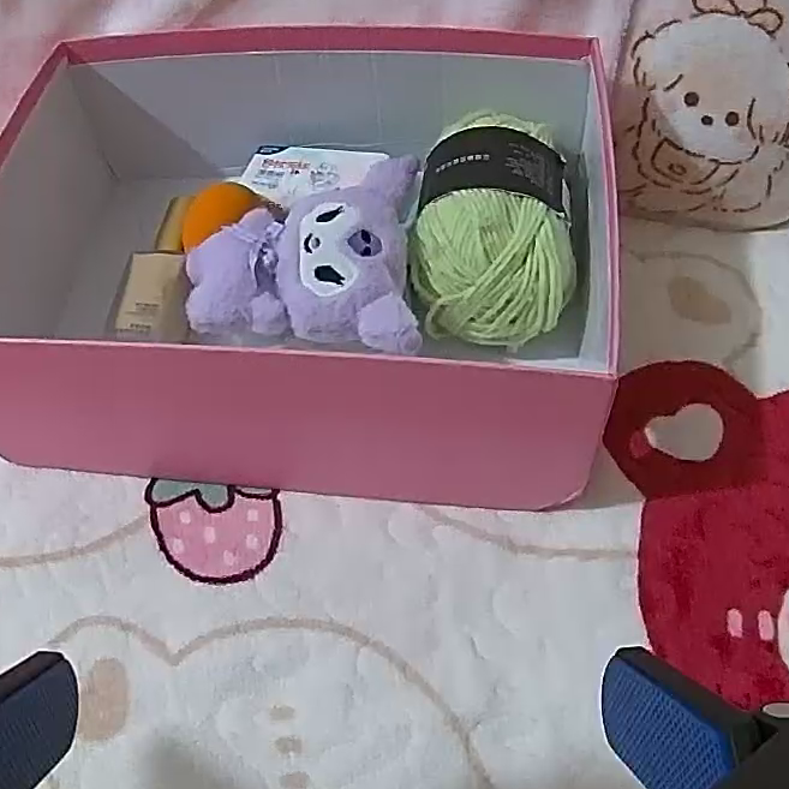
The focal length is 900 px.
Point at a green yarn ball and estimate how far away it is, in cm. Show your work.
Location: (496, 275)
Edges: (411, 269), (575, 269)
Span in pixels = 575 − 411 = 164 px
Actual span ≈ 7.3 cm
Distance = focal length × actual span ÷ span in pixels = 900 × 7.3 ÷ 164 = 40.1 cm
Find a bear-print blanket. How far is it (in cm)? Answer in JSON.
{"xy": [335, 704], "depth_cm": 34.4}
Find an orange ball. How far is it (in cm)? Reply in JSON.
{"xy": [222, 204], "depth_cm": 41.6}
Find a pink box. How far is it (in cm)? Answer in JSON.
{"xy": [121, 124], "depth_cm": 47.0}
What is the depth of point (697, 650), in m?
0.336
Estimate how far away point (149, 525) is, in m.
0.395
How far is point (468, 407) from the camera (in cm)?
31.7
